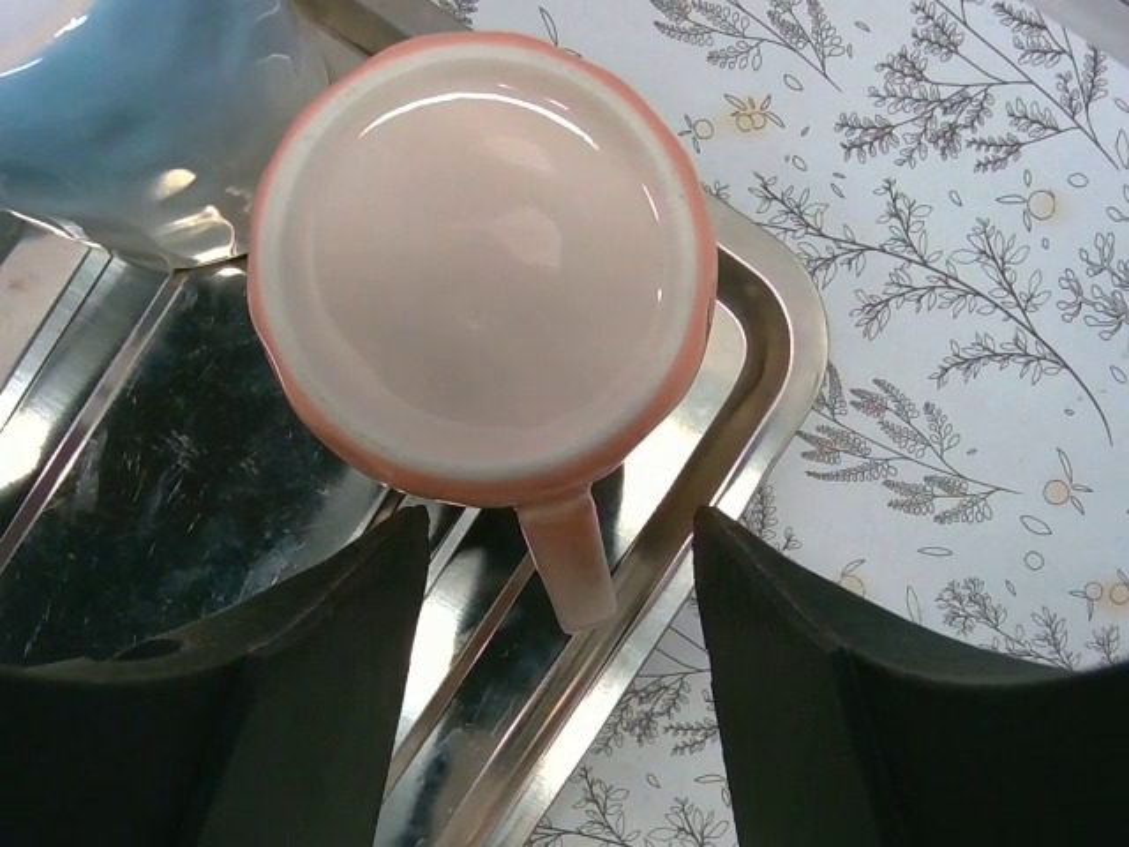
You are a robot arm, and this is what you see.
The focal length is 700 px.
Query: quick one: x, y, z of the pink mug from the camera in cm? axes x right, y down, z forward.
Result: (-1.3, -2.6, 11.2)
